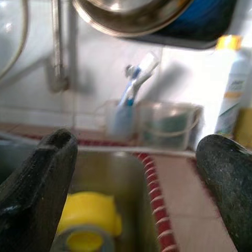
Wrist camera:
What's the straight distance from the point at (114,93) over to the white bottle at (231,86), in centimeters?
24.2 centimeters
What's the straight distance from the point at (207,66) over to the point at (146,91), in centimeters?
13.8 centimeters
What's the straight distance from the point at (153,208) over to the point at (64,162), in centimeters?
22.3 centimeters
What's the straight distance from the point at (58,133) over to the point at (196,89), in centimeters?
40.1 centimeters
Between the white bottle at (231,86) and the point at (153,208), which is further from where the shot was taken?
The white bottle at (231,86)
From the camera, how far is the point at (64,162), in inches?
3.2 inches
